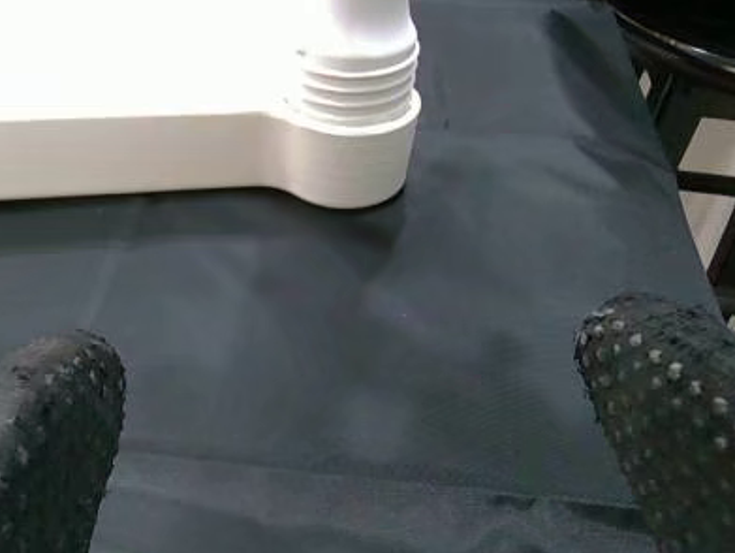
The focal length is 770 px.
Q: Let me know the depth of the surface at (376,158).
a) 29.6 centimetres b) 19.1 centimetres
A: a
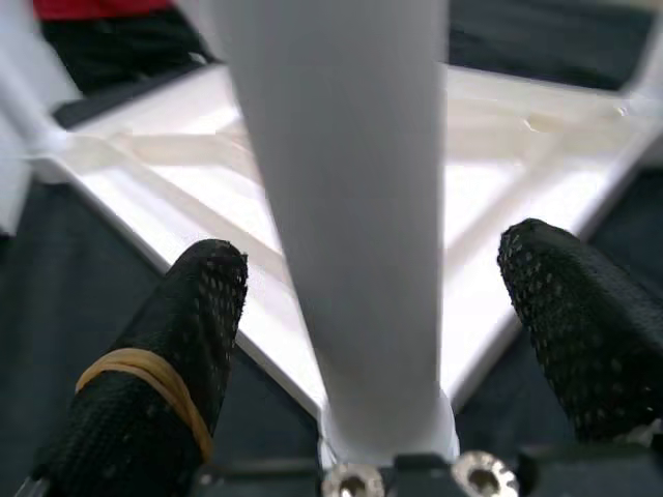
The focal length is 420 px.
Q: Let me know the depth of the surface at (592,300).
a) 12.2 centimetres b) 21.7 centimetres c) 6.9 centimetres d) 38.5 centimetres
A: c
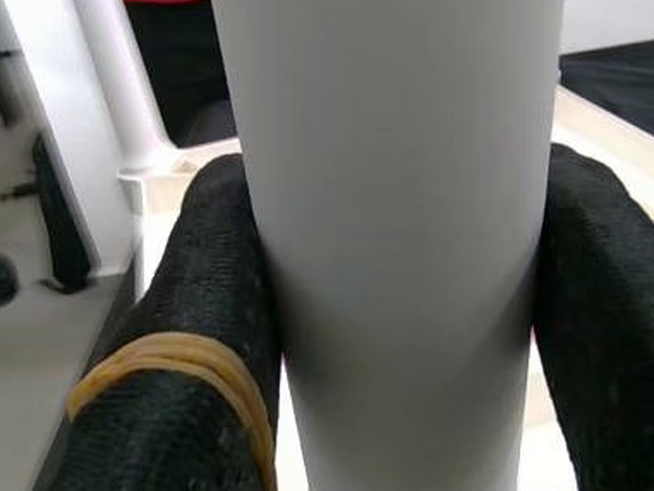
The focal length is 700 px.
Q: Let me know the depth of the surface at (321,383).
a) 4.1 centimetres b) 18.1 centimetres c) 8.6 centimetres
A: c
